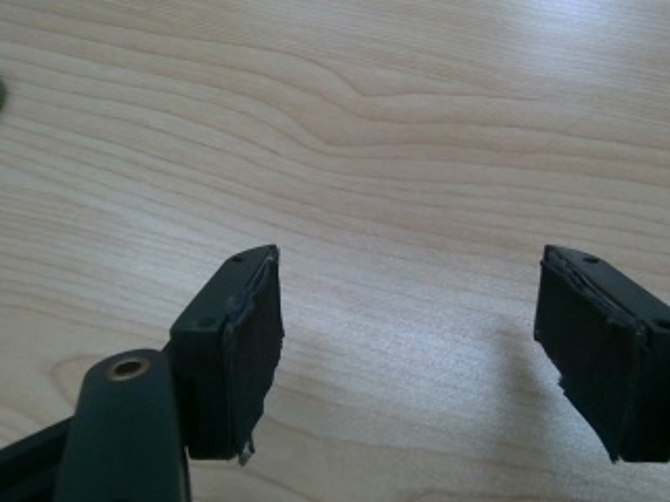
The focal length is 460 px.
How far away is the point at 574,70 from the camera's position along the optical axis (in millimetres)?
157

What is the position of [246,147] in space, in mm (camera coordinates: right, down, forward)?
(-30, -35, 158)

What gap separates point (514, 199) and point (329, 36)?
10.0 centimetres

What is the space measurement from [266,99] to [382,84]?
0.138 feet

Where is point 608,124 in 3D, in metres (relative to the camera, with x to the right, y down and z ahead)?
(0.091, -0.042, 0.144)

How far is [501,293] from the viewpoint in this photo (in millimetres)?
122

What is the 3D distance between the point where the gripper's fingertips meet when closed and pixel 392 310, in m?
0.02

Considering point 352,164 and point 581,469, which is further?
point 352,164

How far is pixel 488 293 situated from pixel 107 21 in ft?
0.64

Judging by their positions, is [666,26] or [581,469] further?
[666,26]

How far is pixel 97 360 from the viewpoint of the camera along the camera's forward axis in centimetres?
12.8

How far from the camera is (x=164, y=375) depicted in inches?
2.58

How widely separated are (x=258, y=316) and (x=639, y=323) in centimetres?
6.2

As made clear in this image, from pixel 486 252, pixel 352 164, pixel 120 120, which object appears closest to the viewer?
pixel 486 252

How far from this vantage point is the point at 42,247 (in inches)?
5.86

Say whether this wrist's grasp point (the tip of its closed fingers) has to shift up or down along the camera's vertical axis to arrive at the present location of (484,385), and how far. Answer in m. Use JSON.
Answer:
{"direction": "down", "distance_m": 0.027}

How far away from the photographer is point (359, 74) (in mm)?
168

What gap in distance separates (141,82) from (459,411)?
0.16m

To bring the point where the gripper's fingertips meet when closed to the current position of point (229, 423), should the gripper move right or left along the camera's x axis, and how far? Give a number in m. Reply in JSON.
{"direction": "left", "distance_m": 0.034}

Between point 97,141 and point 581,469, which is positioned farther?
point 97,141

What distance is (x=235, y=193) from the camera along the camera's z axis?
0.15 meters

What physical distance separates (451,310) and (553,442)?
1.57 inches

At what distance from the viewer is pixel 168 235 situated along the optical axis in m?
0.14

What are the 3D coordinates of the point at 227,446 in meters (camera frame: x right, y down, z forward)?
(-0.016, 0.030, 0.071)

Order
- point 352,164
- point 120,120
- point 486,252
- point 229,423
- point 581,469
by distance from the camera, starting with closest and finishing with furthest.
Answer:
1. point 229,423
2. point 581,469
3. point 486,252
4. point 352,164
5. point 120,120

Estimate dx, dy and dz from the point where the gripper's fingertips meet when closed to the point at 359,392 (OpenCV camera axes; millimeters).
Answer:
(-11, 29, 3)

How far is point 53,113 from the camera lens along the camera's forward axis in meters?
0.18
